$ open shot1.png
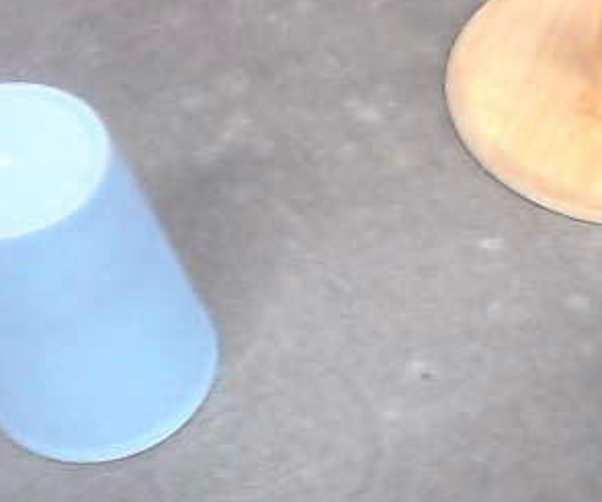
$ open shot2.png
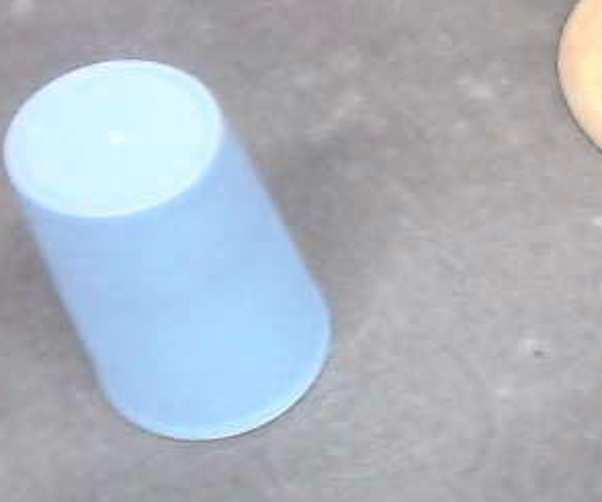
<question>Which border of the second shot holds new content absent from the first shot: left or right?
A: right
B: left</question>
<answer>B</answer>
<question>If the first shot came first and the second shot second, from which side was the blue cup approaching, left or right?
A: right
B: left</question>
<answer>B</answer>
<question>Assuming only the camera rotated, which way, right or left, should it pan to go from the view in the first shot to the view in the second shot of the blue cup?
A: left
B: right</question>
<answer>A</answer>
